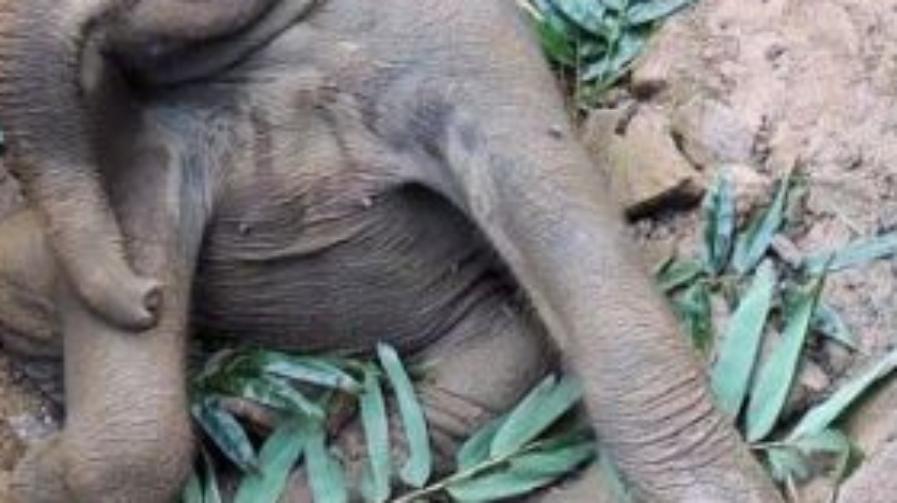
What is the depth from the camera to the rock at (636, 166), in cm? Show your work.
Edge pixels: (618, 107), (668, 206)
True span across the view: about 22.4 cm
Apparent span = sqrt((668 - 618)^2 + (206 - 107)^2) = 111 px
Focal length: about 2480 px
Distance from the camera = focal length * true span / apparent span = 2480 * 22.4 / 111 = 500.5 cm
